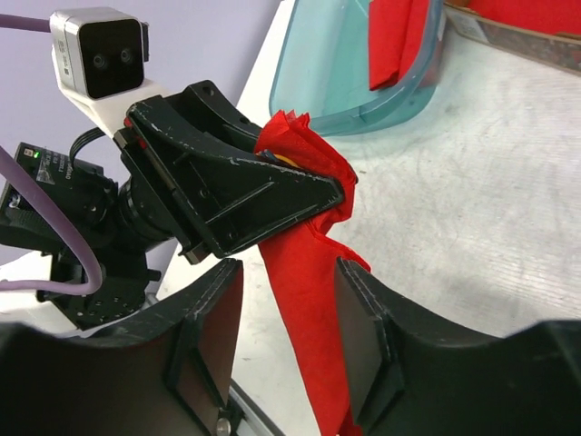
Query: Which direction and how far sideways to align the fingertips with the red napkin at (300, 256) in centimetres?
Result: right 0.9 cm
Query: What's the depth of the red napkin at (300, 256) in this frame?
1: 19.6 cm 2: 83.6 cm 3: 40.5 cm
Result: 1: 19.6 cm
